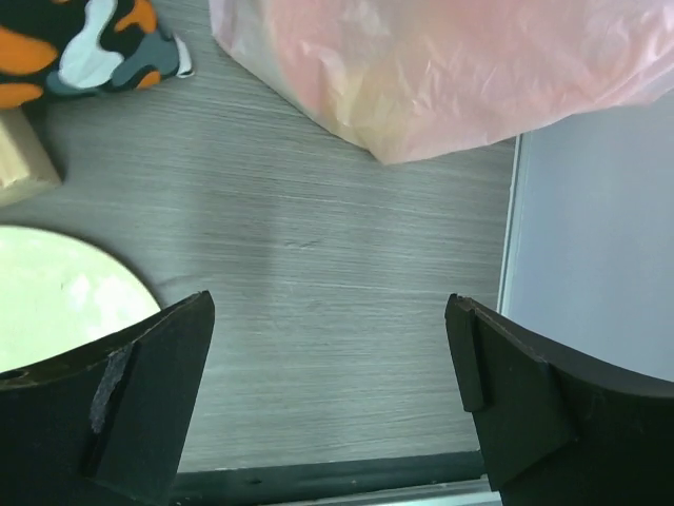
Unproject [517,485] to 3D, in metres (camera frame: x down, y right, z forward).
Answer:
(0.054, 0.042, 0.095)

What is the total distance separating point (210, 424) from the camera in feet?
1.053

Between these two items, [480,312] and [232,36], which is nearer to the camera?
[480,312]

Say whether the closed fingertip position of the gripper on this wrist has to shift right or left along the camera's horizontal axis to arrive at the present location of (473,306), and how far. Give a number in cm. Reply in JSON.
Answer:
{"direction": "right", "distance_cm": 4.5}

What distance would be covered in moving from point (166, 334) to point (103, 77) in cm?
18.2

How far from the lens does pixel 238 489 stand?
338mm

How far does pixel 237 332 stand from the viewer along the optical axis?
32.2cm

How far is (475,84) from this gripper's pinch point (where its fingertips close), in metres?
0.143

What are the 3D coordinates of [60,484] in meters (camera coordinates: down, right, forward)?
(0.040, -0.049, 0.071)

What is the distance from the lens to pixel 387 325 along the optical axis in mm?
361

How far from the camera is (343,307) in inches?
13.68

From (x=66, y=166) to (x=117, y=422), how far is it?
10.11 inches

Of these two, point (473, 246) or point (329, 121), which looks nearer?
point (329, 121)

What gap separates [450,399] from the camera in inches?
15.27

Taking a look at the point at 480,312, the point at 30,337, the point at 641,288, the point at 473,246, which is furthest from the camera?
the point at 473,246

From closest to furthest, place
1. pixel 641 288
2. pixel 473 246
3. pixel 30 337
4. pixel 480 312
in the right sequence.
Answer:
pixel 480 312 → pixel 30 337 → pixel 641 288 → pixel 473 246

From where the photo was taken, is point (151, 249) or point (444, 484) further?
point (444, 484)

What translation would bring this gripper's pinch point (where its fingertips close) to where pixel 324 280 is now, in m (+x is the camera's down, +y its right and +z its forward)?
(0.005, -0.009, 0.191)

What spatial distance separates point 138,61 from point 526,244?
1.157ft

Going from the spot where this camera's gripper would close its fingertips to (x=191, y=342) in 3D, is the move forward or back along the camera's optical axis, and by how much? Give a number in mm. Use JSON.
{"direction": "back", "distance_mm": 24}

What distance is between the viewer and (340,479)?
1.193 ft

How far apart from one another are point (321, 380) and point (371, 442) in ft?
0.255

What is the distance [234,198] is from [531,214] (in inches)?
10.96

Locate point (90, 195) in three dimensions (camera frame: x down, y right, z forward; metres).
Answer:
(-0.040, -0.173, 0.284)

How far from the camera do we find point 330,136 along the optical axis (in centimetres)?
33.4

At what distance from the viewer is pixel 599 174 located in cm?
35.7

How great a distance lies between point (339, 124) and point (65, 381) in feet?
0.852
